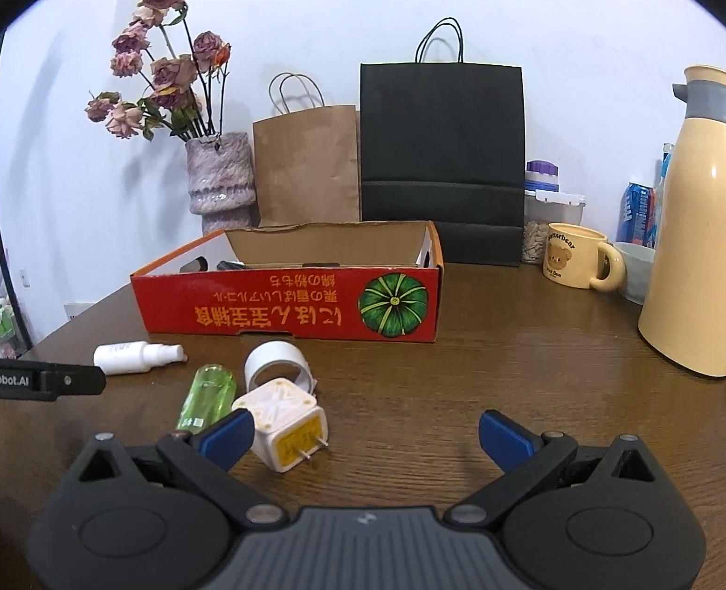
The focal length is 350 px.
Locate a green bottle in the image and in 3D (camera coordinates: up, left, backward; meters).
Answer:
(208,399), at (-0.064, 0.098, -0.197)

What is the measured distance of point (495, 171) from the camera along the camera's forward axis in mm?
475

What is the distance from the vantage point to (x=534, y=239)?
1.669 ft

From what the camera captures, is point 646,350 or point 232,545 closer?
point 232,545

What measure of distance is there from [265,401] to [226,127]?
2.179ft

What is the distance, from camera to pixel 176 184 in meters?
0.716

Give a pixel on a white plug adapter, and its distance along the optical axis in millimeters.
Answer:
(287,424), 170 millimeters

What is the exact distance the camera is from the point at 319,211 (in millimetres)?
597

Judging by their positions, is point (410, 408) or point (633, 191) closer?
point (410, 408)

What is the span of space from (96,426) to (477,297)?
0.416 m

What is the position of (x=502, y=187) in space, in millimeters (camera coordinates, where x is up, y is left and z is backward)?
(168, -210, -480)

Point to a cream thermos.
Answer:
(694, 274)

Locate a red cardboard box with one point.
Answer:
(292, 305)

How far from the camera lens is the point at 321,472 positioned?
17.7 centimetres

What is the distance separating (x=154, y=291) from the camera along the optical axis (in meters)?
0.324

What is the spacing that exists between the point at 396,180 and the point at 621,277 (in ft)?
1.176

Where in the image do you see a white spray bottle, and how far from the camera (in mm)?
[134, 357], 262 mm

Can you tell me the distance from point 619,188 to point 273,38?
0.751 meters

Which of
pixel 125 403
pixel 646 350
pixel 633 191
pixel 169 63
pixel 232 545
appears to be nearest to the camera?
pixel 232 545

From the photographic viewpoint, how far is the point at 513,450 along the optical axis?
0.097 m

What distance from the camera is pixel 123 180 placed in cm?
73.6

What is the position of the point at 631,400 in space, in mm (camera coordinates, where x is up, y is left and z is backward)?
(-78, -213, -204)

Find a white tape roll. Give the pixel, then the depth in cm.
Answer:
(276, 369), 22.0 cm
